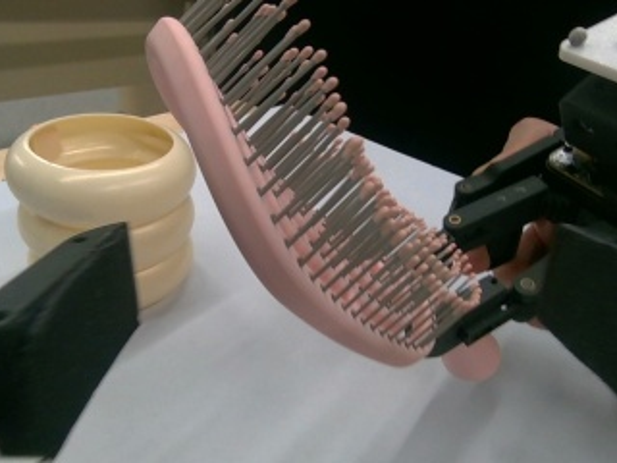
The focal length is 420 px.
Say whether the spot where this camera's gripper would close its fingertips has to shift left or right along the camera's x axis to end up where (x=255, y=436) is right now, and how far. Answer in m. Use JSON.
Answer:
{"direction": "left", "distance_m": 0.033}

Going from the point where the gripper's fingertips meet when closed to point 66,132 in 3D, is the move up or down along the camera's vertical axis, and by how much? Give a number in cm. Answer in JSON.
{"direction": "up", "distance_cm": 7.1}

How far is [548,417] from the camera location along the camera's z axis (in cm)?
25.7

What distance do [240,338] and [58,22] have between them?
5.064 feet

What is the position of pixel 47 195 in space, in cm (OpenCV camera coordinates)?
(-13.3, -1.8, 20.8)

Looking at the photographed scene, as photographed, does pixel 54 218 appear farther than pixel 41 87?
No

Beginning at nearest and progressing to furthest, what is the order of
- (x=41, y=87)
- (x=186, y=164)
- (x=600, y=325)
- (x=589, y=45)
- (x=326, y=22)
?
(x=600, y=325) < (x=589, y=45) < (x=186, y=164) < (x=326, y=22) < (x=41, y=87)

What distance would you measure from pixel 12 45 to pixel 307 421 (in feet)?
5.15

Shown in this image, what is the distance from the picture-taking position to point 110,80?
62.33 inches

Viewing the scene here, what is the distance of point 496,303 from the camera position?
0.16 metres

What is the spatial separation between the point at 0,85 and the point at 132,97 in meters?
0.64

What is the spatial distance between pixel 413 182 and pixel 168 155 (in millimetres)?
318

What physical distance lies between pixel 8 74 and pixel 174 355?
1.50 metres

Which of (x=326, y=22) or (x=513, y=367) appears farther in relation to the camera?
(x=326, y=22)

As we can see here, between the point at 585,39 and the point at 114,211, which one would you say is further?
the point at 114,211

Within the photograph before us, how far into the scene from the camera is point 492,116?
1030mm

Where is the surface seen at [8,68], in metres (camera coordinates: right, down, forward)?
(-0.965, -0.525, 1.302)

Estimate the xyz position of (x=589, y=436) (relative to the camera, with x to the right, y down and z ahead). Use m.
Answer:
(0.165, 0.121, 0.250)

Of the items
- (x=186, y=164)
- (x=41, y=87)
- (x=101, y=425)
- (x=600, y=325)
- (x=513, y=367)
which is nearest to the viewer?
(x=600, y=325)

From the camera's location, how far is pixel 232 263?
1.062 ft

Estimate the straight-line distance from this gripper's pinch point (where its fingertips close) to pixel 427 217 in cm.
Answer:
33.5

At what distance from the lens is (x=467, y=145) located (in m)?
1.09

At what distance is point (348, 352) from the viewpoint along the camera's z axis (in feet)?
0.89

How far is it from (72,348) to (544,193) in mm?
189

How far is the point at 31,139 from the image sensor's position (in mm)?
231

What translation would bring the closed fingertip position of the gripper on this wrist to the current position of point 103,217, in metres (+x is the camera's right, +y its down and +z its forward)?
(-0.113, -0.015, 0.100)

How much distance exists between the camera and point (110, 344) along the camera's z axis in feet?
0.26
